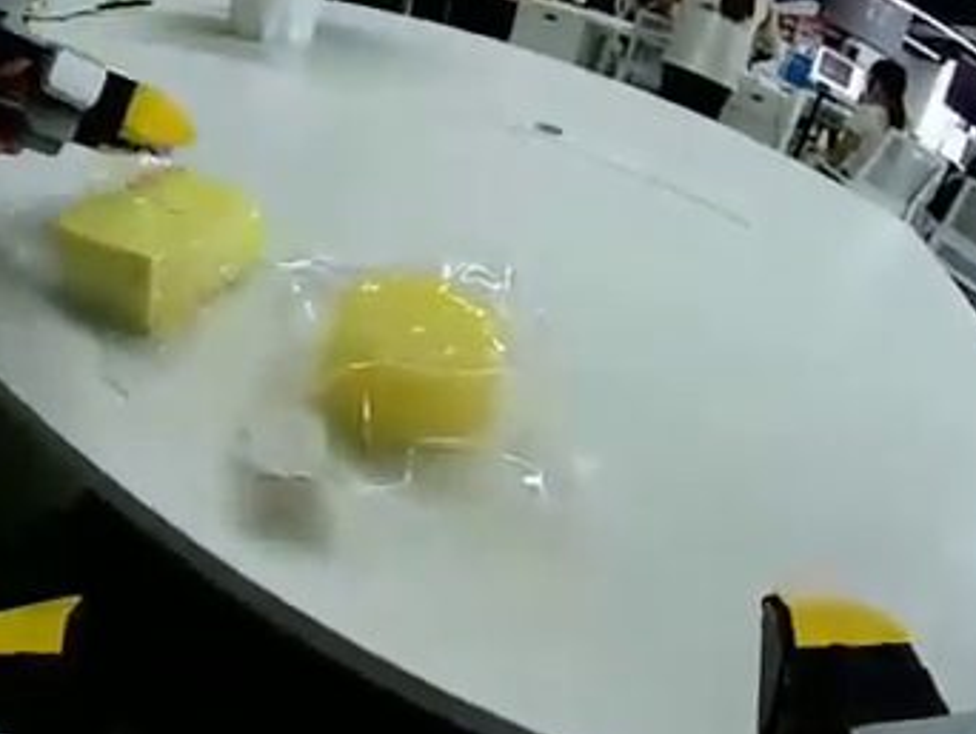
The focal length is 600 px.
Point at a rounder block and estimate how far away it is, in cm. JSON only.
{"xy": [415, 364], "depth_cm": 22.1}
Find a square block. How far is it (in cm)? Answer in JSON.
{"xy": [158, 249], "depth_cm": 24.3}
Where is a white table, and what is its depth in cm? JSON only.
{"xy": [769, 384], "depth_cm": 33.2}
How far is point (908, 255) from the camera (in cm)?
70.3
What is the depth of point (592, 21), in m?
2.864
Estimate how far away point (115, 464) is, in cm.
20.1
